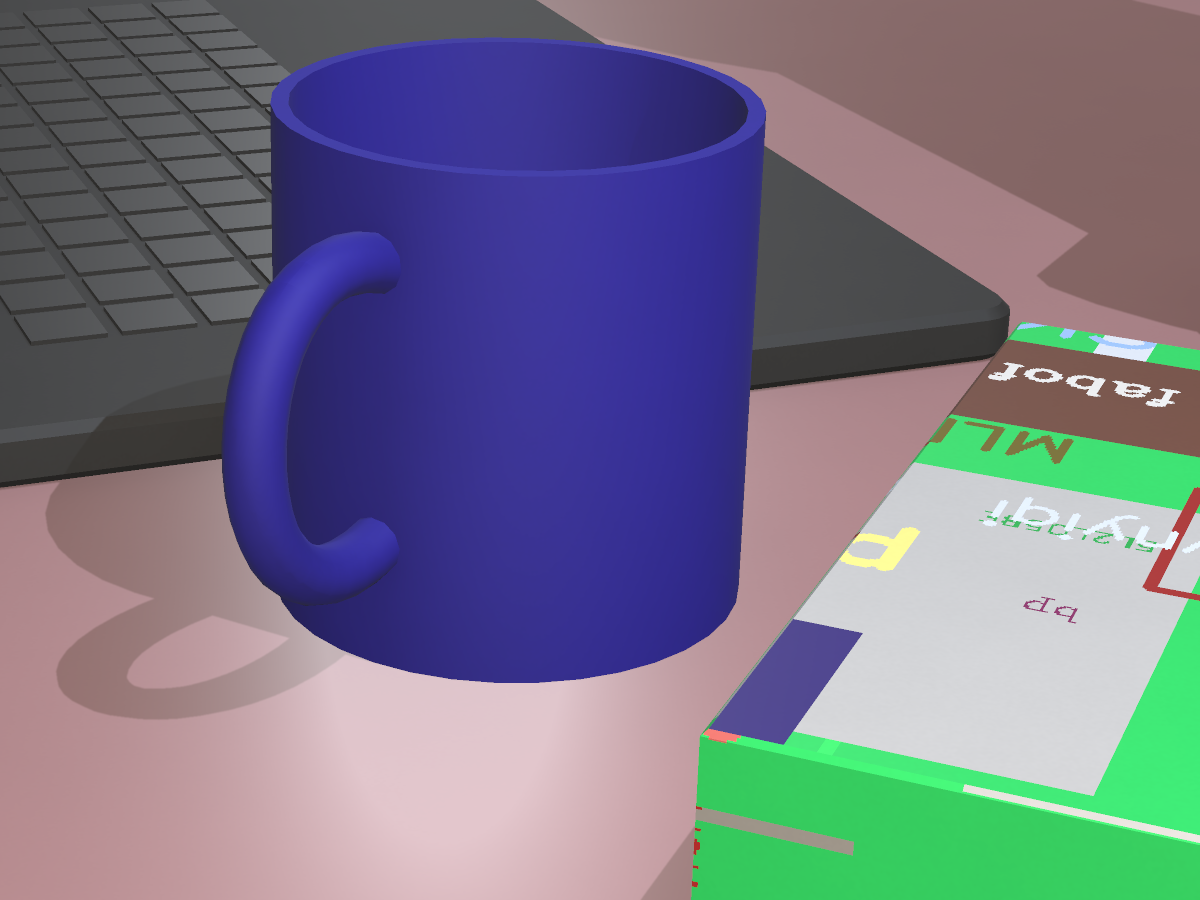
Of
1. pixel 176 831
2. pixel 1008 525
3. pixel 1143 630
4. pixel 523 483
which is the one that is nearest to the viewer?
pixel 1143 630

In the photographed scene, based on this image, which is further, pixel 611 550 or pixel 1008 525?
pixel 611 550

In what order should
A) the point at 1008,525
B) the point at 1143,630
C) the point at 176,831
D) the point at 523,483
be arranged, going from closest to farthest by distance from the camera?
the point at 1143,630
the point at 1008,525
the point at 176,831
the point at 523,483

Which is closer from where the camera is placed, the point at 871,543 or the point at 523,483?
the point at 871,543

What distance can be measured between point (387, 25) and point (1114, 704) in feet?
1.699

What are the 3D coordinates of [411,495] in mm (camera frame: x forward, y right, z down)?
(470, -31, 7)

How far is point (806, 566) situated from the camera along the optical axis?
526 millimetres

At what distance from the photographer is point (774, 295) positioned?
62.6 cm

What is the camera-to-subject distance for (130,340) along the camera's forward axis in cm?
58.8

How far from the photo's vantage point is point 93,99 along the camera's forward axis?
2.457ft

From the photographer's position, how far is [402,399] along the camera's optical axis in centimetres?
46.4

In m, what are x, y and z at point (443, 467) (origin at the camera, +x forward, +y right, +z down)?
(0.466, -0.026, 0.003)

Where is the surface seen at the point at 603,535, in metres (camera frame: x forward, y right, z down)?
(0.473, 0.001, 0.014)

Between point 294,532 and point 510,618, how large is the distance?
0.151 feet

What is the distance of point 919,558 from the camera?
388mm

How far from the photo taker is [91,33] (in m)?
0.806

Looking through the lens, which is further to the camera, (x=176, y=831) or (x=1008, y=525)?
(x=176, y=831)

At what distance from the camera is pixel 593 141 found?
524 mm

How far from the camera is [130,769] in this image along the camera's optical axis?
17.68 inches

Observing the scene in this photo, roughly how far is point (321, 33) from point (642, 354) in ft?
1.245

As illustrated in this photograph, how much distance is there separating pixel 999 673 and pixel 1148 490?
66 mm

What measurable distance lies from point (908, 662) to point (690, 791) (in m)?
0.097

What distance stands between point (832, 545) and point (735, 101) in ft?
0.297
